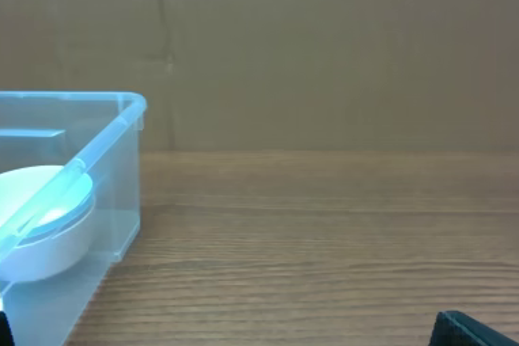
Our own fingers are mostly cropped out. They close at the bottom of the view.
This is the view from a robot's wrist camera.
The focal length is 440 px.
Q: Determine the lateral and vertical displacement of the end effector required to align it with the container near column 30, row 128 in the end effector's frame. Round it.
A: The gripper should go 8 inches to the left and 3 inches down.
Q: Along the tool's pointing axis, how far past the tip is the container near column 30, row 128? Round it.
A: I'd say 14 inches.
